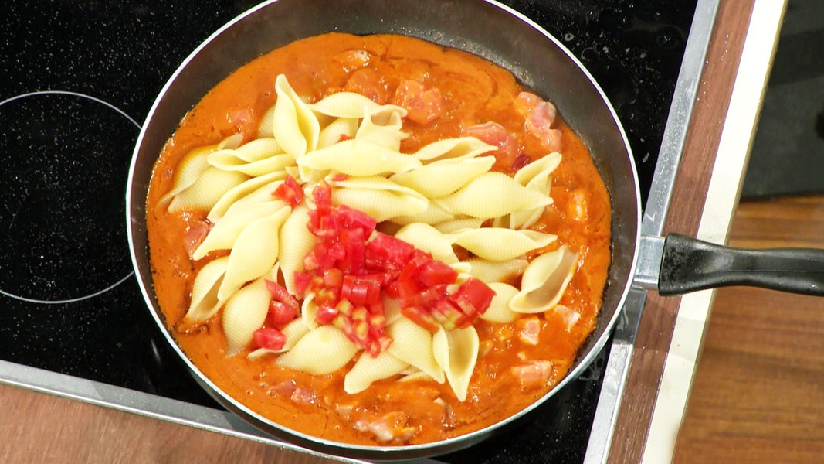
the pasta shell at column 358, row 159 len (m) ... 0.06
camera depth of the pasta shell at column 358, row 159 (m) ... 0.60
